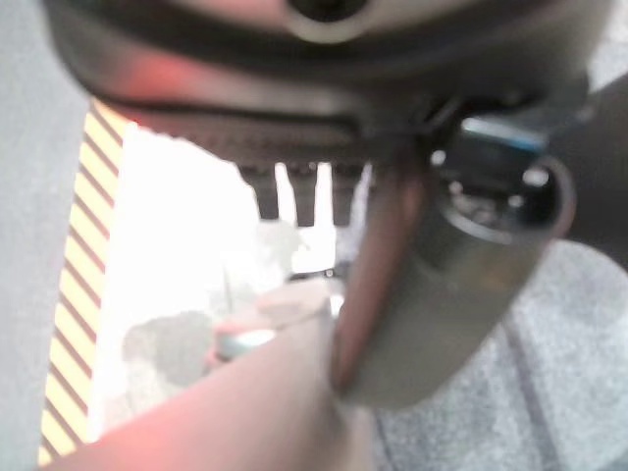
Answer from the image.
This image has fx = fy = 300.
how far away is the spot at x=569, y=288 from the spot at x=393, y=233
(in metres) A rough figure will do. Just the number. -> 0.64
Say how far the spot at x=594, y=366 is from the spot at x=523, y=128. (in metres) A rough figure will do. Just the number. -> 0.70
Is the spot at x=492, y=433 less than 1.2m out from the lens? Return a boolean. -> true
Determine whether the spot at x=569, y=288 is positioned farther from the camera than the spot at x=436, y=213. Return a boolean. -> true
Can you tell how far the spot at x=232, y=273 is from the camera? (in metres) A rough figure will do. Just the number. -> 0.52
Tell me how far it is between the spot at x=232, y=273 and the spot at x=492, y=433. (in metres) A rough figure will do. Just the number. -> 0.52
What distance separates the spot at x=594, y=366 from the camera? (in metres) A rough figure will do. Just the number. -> 0.53
